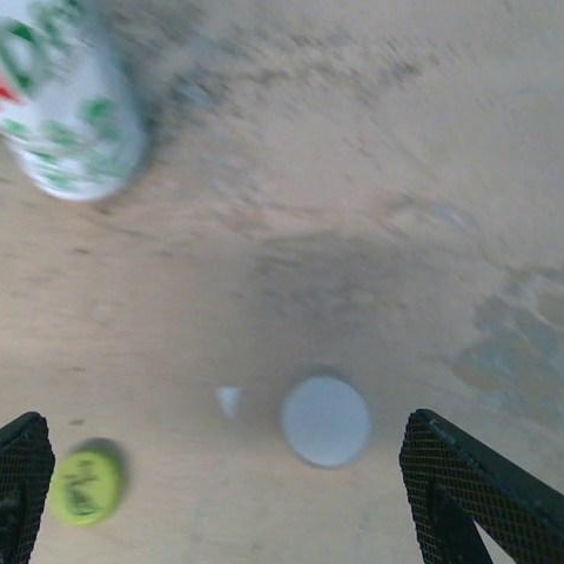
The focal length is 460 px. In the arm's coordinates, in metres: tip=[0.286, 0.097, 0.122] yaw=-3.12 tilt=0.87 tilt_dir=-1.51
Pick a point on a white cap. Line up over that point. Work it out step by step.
White cap: pixel (326, 422)
Going straight down, the gripper lands at: (240, 452)
Gap right in the picture ≈ 0.038 m
Gap up in the picture ≈ 0.012 m
Picture right, in the arm's axes = (cos(yaw), sin(yaw)) = (cos(-3.12), sin(-3.12)) = (-1.000, -0.022)
Picture up, in the arm's axes = (-sin(yaw), cos(yaw)) = (0.022, -1.000)
Move = gap right * picture right + gap up * picture up = 0.038 * (-1.000, -0.022) + 0.012 * (0.022, -1.000) = (-0.038, -0.013) m
Target = tip + move = (0.286, 0.097) + (-0.038, -0.013) = (0.248, 0.084) m
Distance to move = sqrt((-0.038)^2 + (-0.013)^2) = 0.040 m
Lined up already (within 0.02 m)? 0.040 >= 0.02, so no
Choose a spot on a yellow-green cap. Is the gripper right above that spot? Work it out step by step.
Yellow-green cap: pixel (86, 485)
Going straight down, the gripper lands at: (240, 452)
Gap right in the picture ≈ -0.064 m
Gap up in the picture ≈ -0.014 m
Picture right, in the arm's axes = (cos(yaw), sin(yaw)) = (cos(-3.12), sin(-3.12)) = (-1.000, -0.022)
Picture up, in the arm's axes = (-sin(yaw), cos(yaw)) = (0.022, -1.000)
Move = gap right * picture right + gap up * picture up = -0.064 * (-1.000, -0.022) + (-0.014) * (0.022, -1.000) = (0.064, 0.015) m
Target = tip + move = (0.286, 0.097) + (0.064, 0.015) = (0.350, 0.112) m
Distance to move = sqrt(0.064^2 + 0.015^2) = 0.066 m
Lined up (within 0.02 m)? 0.066 >= 0.02, so no
